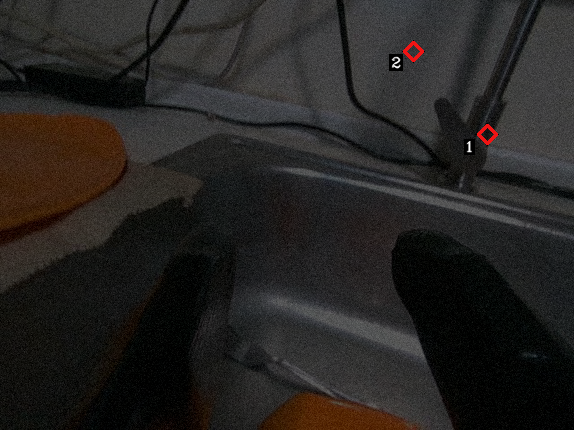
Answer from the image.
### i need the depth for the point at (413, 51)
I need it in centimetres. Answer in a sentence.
Judging by eye, the point at (413, 51) is 38.9 cm from the camera.

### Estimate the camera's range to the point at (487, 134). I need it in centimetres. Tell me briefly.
The depth at the point at (487, 134) is 33.5 cm.

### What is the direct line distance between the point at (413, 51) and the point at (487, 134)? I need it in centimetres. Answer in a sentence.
The straight-line distance between the point at (413, 51) and the point at (487, 134) is 12.6 cm.

